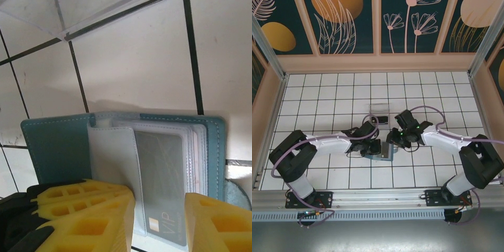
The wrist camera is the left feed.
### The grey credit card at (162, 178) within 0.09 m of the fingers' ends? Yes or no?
Yes

